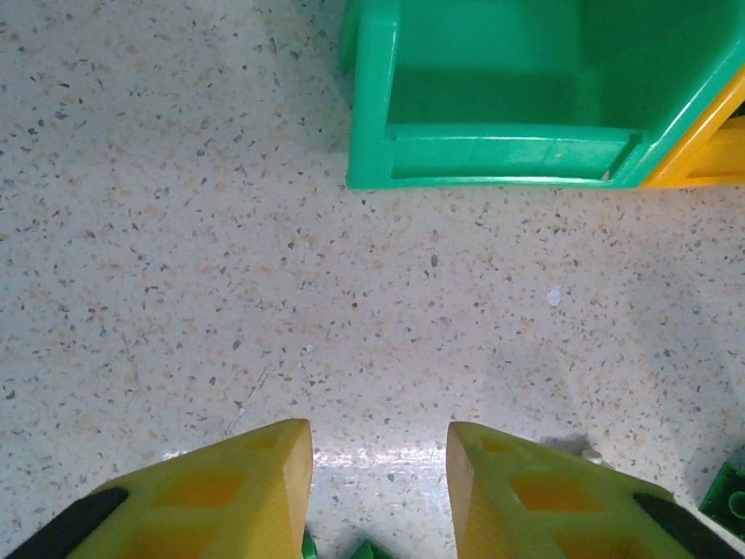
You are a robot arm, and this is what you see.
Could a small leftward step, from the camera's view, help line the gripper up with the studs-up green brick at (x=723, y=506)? no
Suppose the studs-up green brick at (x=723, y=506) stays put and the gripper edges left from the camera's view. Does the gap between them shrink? no
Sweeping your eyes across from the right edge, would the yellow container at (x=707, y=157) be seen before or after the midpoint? before
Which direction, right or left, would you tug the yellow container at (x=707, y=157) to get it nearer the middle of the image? left
